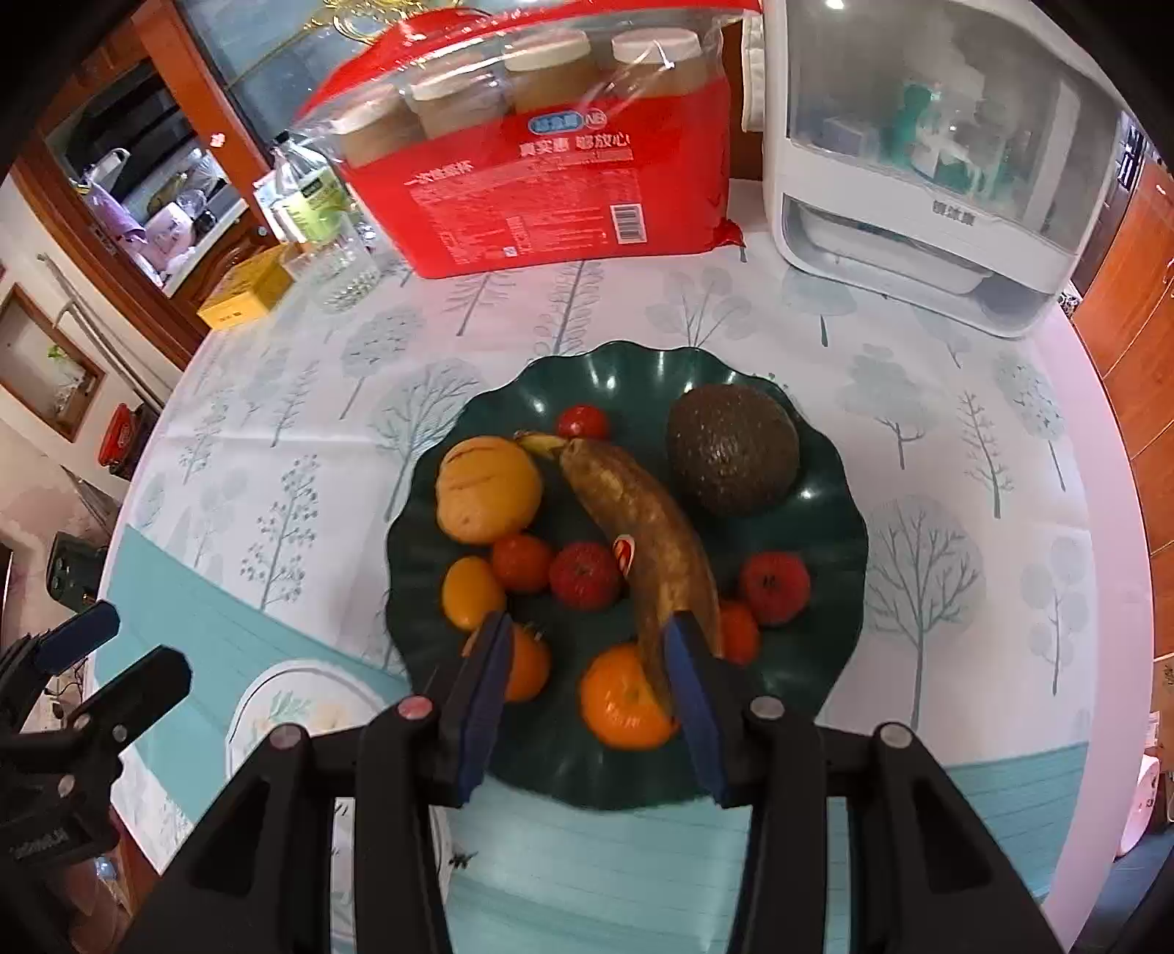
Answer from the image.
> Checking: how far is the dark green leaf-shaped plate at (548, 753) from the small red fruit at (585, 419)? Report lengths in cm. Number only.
16.9
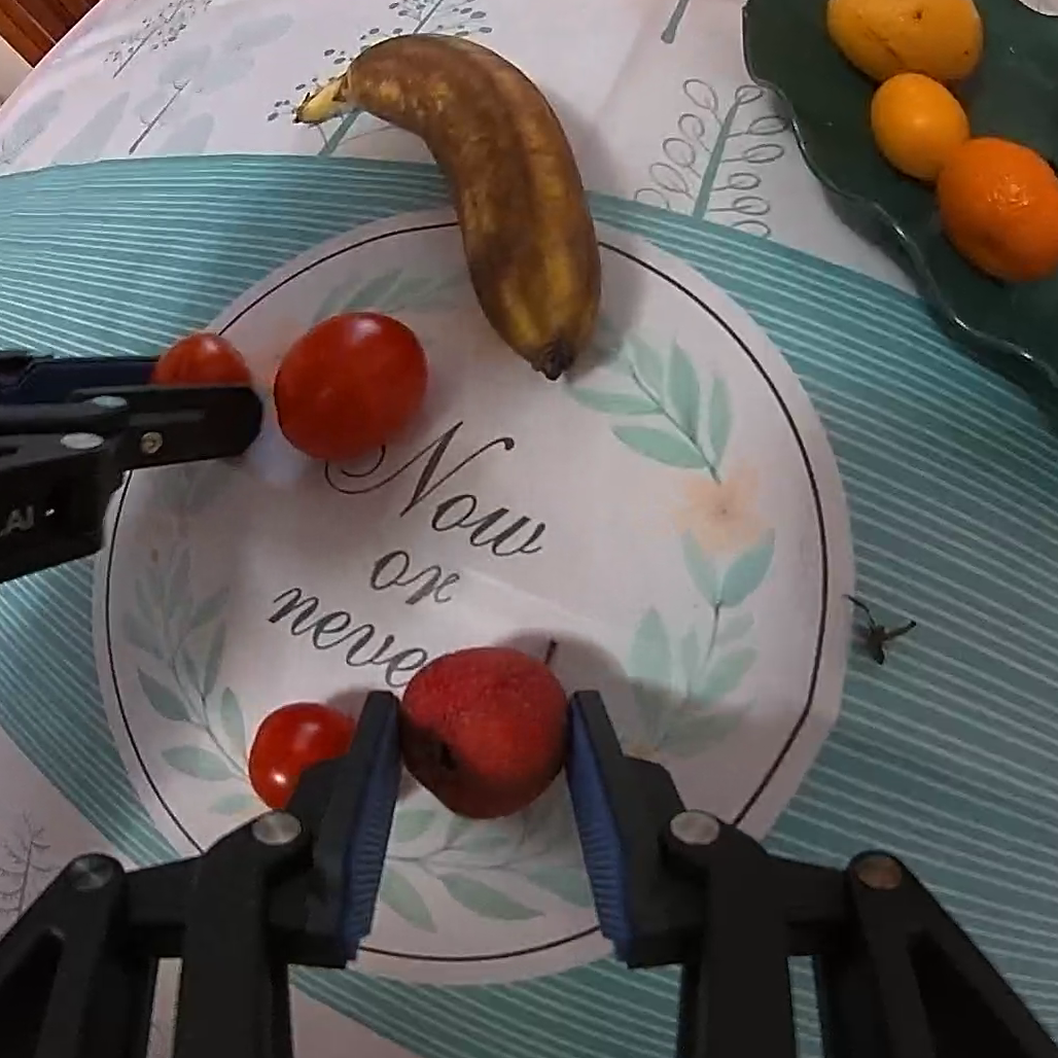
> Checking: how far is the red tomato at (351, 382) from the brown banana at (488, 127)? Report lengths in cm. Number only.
7.4
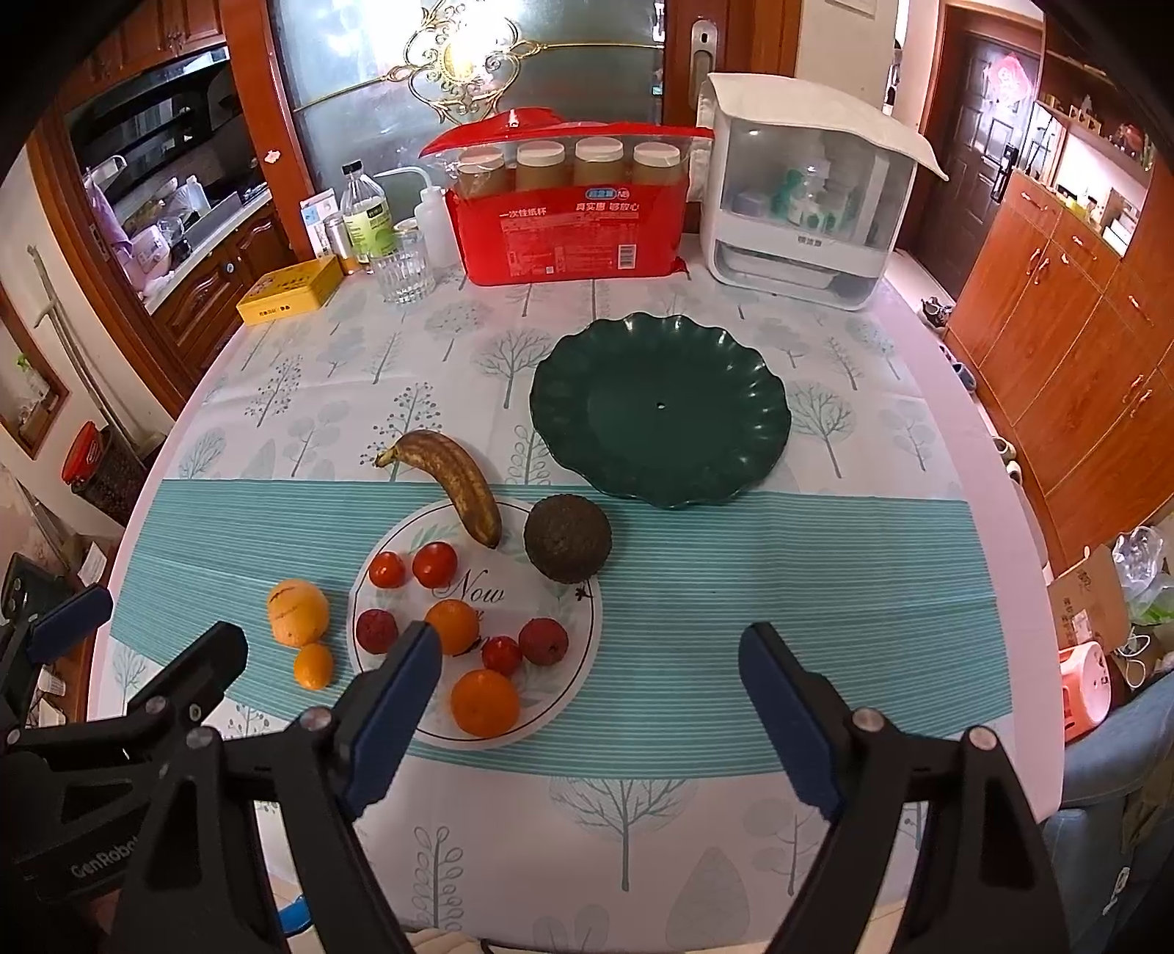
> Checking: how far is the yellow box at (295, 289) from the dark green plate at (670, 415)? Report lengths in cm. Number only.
60.0
